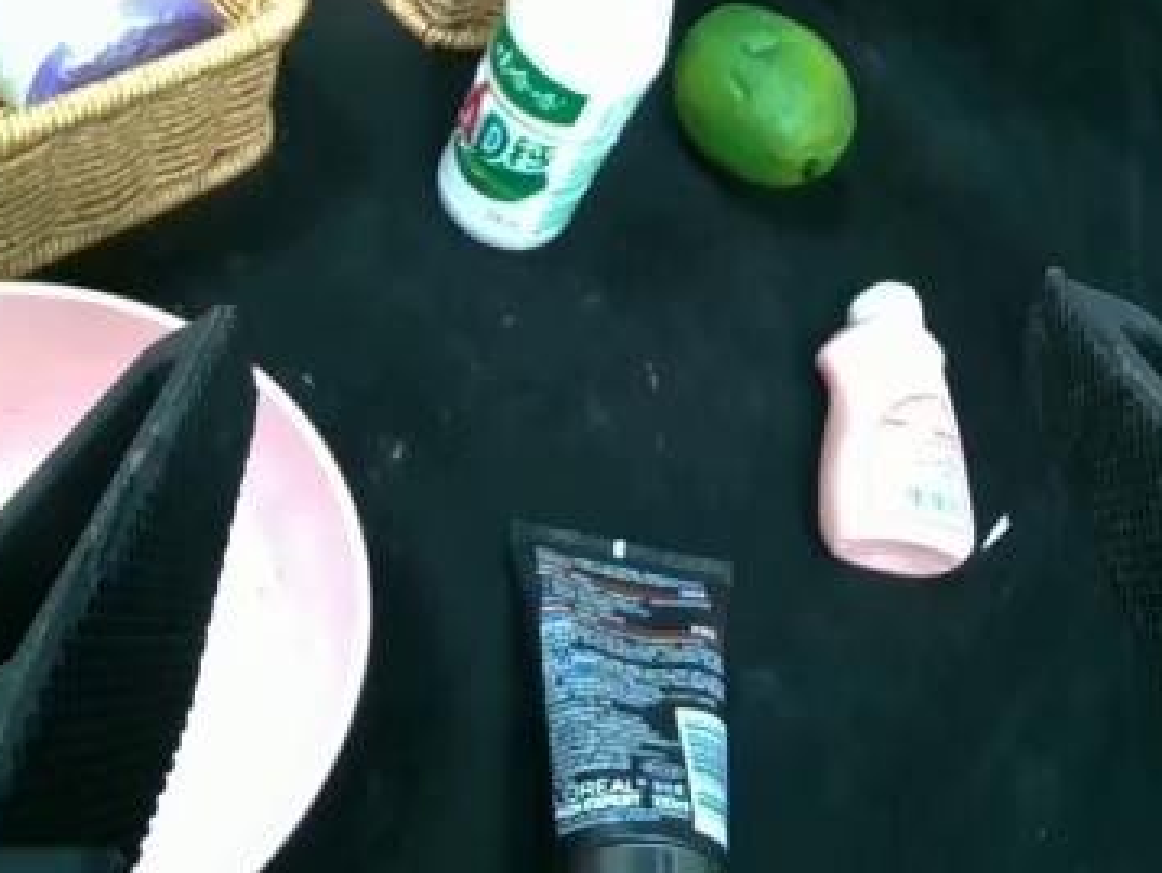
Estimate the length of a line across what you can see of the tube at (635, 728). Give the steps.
Actual size ≈ 5.1 cm
Edge pixels: (546, 728), (725, 728)
Size in pixels = 725 − 546 = 179 px
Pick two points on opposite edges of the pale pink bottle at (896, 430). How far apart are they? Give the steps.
Actual size ≈ 4.6 cm
Edge pixels: (829, 430), (955, 430)
Size in pixels = 955 − 829 = 126 px
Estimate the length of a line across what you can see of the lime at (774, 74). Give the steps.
Actual size ≈ 6.4 cm
Edge pixels: (728, 168), (800, 22)
Size in pixels = √((800 − 728)² + (168 − 22)²) = 163 px
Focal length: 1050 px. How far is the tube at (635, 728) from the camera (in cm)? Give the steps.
Distance from the camera = focal length × actual size / size in pixels = 1050 × 5.1 / 179 = 29.9 cm
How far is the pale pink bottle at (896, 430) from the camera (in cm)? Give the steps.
Distance from the camera = focal length × actual size / size in pixels = 1050 × 4.6 / 126 = 38.3 cm
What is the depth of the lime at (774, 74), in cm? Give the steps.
Distance from the camera = focal length × actual size / size in pixels = 1050 × 6.4 / 163 = 41.2 cm
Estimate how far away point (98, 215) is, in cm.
31.6
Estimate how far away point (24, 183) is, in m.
0.280
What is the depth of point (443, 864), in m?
0.274
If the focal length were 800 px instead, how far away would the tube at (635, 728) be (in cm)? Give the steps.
Distance from the camera = focal length × actual size / size in pixels = 800 × 5.1 / 179 = 22.8 cm
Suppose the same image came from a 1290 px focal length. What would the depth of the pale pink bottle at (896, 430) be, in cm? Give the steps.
Distance from the camera = focal length × actual size / size in pixels = 1290 × 4.6 / 126 = 47.1 cm
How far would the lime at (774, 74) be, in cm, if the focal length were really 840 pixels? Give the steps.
Distance from the camera = focal length × actual size / size in pixels = 840 × 6.4 / 163 = 33.0 cm
